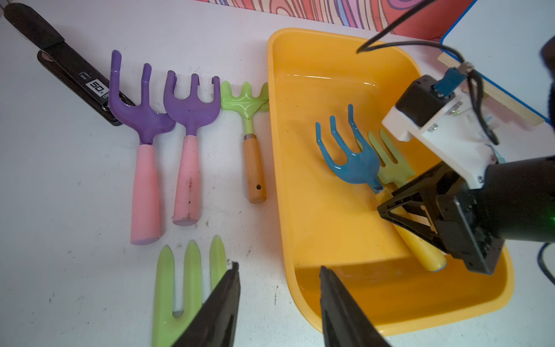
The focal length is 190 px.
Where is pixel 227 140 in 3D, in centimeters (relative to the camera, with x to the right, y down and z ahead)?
(-7.1, -4.0, 27.5)

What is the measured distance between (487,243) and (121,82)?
1.461ft

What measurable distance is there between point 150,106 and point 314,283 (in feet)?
1.006

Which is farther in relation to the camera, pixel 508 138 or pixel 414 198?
pixel 508 138

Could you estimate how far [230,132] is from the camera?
282 millimetres

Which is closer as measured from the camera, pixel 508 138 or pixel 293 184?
pixel 293 184

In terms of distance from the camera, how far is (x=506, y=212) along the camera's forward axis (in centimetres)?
13.8

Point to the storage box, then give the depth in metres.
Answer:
[330,228], 0.252 metres

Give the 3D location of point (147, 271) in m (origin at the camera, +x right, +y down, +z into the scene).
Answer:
(-0.135, 0.097, 0.199)

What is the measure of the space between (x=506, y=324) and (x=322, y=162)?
304 millimetres

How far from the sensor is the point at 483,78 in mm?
394

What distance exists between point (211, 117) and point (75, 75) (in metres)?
0.152

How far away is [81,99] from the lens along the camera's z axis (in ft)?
0.842

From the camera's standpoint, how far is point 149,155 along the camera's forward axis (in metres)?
0.223

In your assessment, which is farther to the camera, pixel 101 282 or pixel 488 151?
pixel 101 282

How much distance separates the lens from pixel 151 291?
0.636 ft

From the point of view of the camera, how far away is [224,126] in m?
0.284

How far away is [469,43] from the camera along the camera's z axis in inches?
15.13
